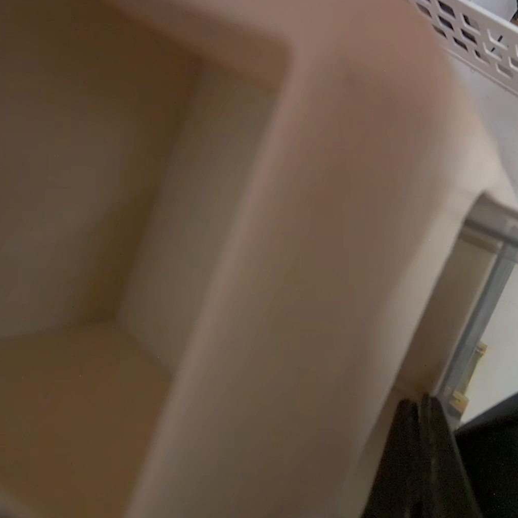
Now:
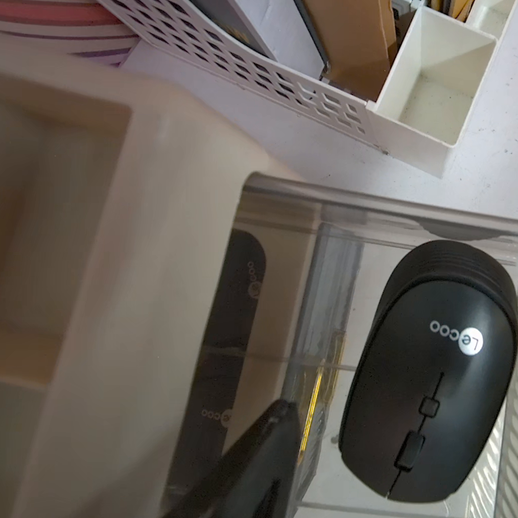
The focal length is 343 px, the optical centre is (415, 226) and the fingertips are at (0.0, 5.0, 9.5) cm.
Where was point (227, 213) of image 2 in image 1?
[428, 266]
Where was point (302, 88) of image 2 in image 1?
[491, 37]
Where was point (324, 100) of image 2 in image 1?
[514, 55]
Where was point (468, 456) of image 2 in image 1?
out of view
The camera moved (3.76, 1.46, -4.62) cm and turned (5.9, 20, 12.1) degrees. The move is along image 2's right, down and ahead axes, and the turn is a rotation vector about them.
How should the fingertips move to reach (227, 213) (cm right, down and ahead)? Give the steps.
Same point in image 1: (428, 266)
Lens distortion: small
Corrected for the turn = (428, 266) rotated by (-5.9, -20, -12.1) degrees = (317, 314)
Disparity in y = 314 - 213 = 101 px
Pixels from centre = 314 - 226 = 88 px
Depth = (focal length * move down - pixels from centre * move ahead) / disparity = (343 * 1.46 - 88 * (-4.62)) / 101 = (500.78 - (-406.56)) / 101 = 907.34 / 101 = 9.0 cm
Right of the camera = (x - centre x) * depth / focal length = (227 - 415) * 9.0 / 343 = -4.9 cm
Down from the camera = (y - centre y) * depth / focal length = (213 - 226) * 9.0 / 343 = -0.3 cm
From the fingertips = (right, down, depth) - fingertips = (-4.9, -0.3, 9.0) - (0.0, 5.0, 9.5) = (-4.9, -5.3, -0.5) cm
Between the fingers? no
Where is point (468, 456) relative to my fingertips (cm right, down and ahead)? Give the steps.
Same point in image 1: out of view, so can't triangulate
Estimated depth ≈ 11.2 cm
Right of the camera ≈ 1.7 cm
Down from the camera ≈ 7.1 cm
From the fingertips = (right, down, depth) - fingertips = (1.7, 7.1, 11.2) - (0.0, 5.0, 9.5) = (1.7, 2.1, 1.7) cm
Between the fingers? no
